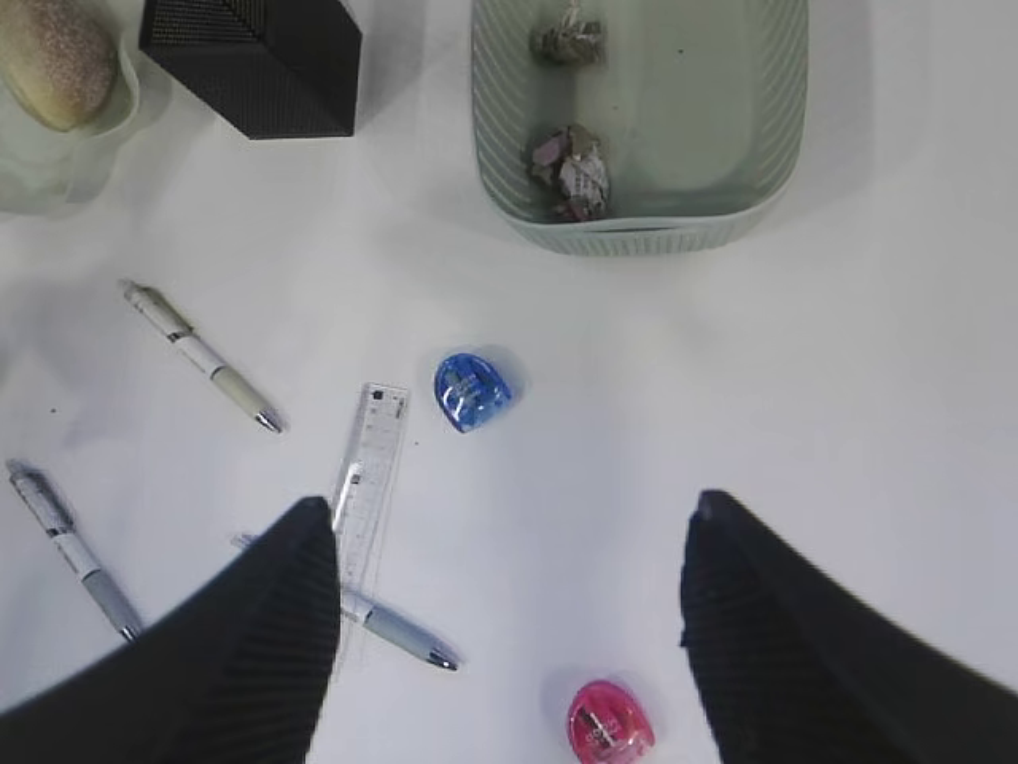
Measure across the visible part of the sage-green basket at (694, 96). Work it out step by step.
Real size: about 15.5 cm
Edge pixels: (474, 127), (802, 127)
Apparent size = 802 - 474 = 328 px
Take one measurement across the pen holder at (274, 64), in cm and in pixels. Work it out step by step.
Real size: about 11.5 cm
Edge pixels: (166, 69), (358, 69)
Apparent size = 358 - 166 = 192 px
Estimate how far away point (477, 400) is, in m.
0.43
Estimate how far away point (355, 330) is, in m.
0.47
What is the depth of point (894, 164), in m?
0.42
